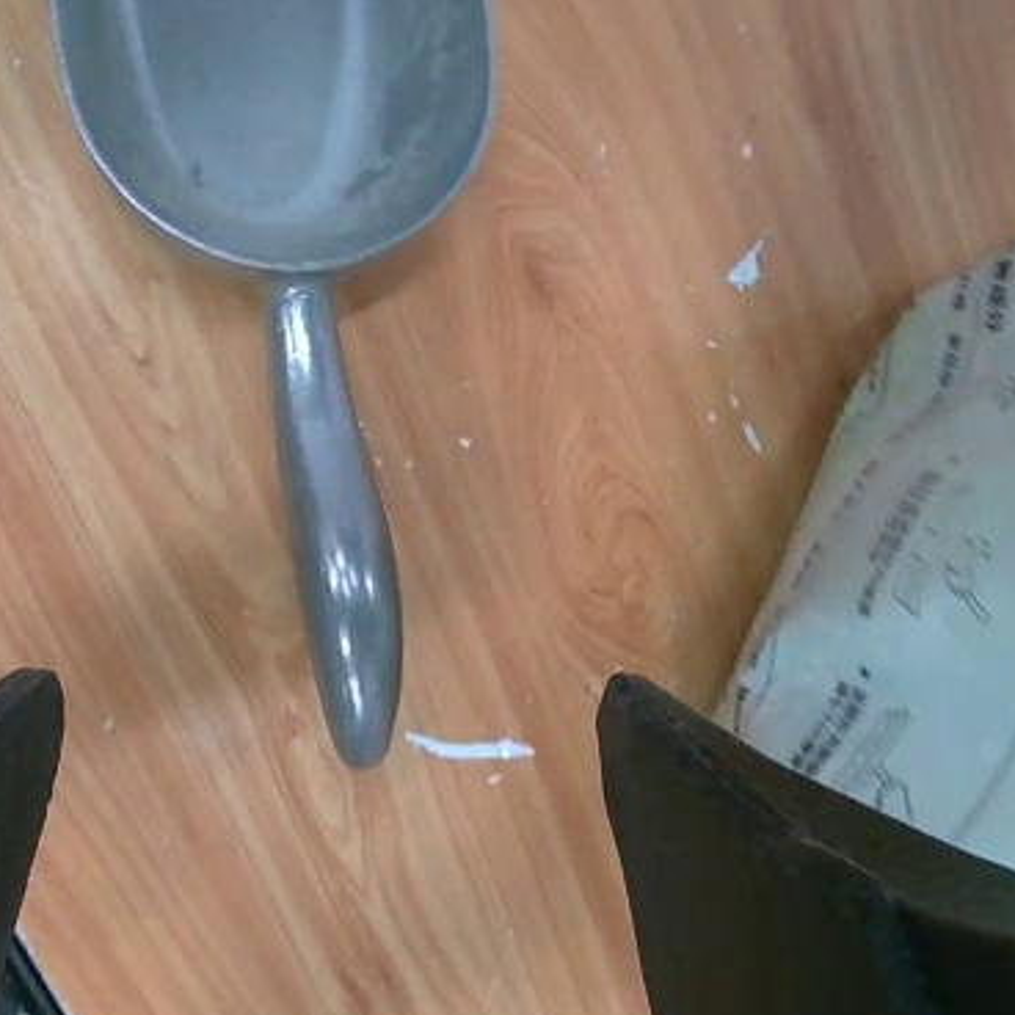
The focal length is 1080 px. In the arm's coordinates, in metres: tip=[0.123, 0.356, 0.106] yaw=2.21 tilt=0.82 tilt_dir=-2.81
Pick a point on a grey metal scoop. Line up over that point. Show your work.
Grey metal scoop: at (279, 67)
Going straight down, the gripper lands at: (215, 612)
Offset right in the picture ≈ 0.014 m
Offset up in the picture ≈ 0.114 m
Picture right, in the arm's axes = (cos(yaw), sin(yaw)) = (cos(2.21), sin(2.21)) = (-0.597, 0.803)
Picture up, in the arm's axes = (-sin(yaw), cos(yaw)) = (-0.803, -0.597)
Move = offset right · picture right + offset up · picture up = 0.014 · (-0.597, 0.803) + 0.114 · (-0.803, -0.597) = (-0.100, -0.057) m
Target = tip + move = (0.123, 0.356) + (-0.100, -0.057) = (0.023, 0.299) m
Distance to move = √((-0.100)² + (-0.057)²) = 0.115 m
Already lined up (within 0.02 m)? 0.115 ≥ 0.02, so no
